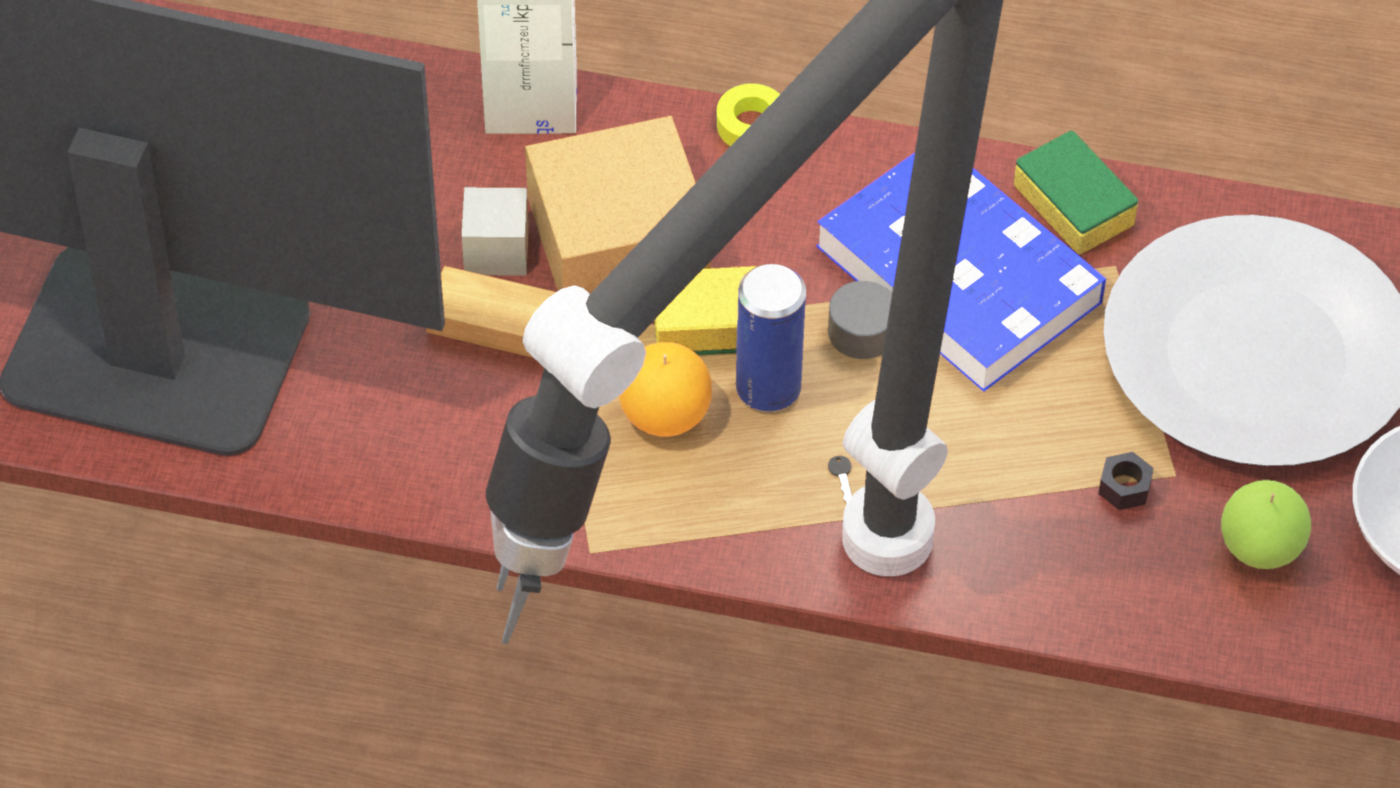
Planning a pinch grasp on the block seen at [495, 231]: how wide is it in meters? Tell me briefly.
The block seen at [495, 231]: about 0.05 meters.
